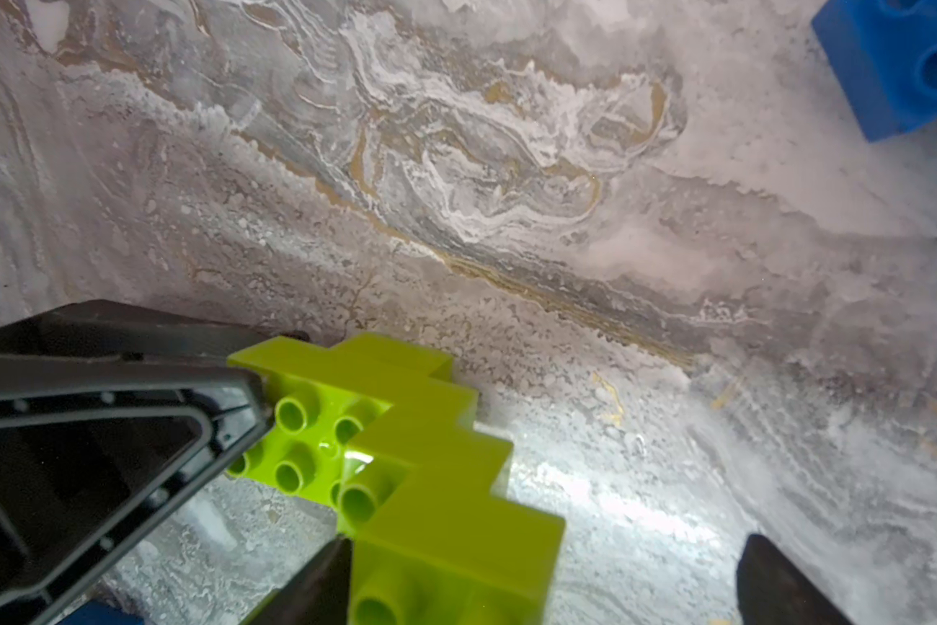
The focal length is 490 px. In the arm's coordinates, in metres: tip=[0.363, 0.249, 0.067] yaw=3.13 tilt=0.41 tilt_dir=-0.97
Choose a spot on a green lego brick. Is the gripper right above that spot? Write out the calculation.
Green lego brick: pixel (454, 557)
Where the gripper would land: (541, 565)
Offset right in the image: about -0.009 m
Offset up in the image: about 0.013 m
Image right, in the arm's axes = (cos(yaw), sin(yaw)) = (cos(3.13), sin(3.13)) = (-1.000, 0.012)
Image up, in the arm's axes = (-sin(yaw), cos(yaw)) = (-0.012, -1.000)
Move = offset right * image right + offset up * image up = -0.009 * (-1.000, 0.012) + 0.013 * (-0.012, -1.000) = (0.009, -0.013) m
Target = tip + move = (0.363, 0.249) + (0.009, -0.013) = (0.372, 0.236) m
Distance to move = sqrt(0.009^2 + (-0.013)^2) = 0.016 m
Lined up (within 0.02 m)? 0.016 < 0.02, so yes
